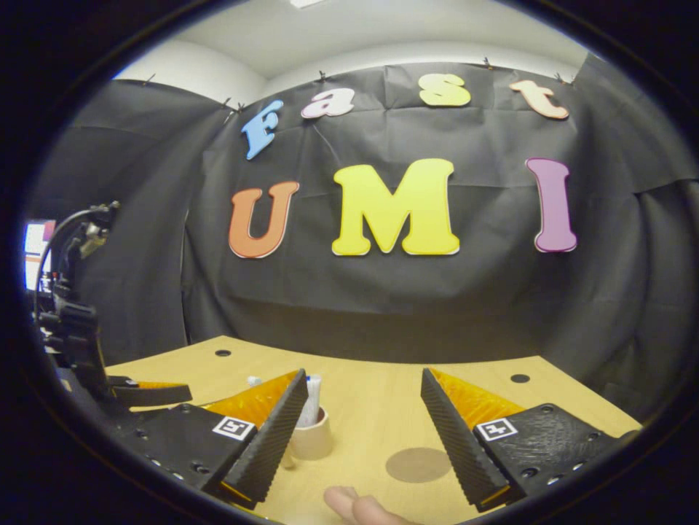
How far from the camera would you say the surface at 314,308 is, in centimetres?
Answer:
69.1 cm
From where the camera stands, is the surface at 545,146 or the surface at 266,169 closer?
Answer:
the surface at 545,146
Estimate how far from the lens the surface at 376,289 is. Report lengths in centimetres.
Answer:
64.4 cm
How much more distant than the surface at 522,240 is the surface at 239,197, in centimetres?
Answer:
40.8 cm
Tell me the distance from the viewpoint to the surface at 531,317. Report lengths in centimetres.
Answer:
48.9 cm
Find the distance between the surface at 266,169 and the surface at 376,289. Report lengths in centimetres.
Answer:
73.3 cm
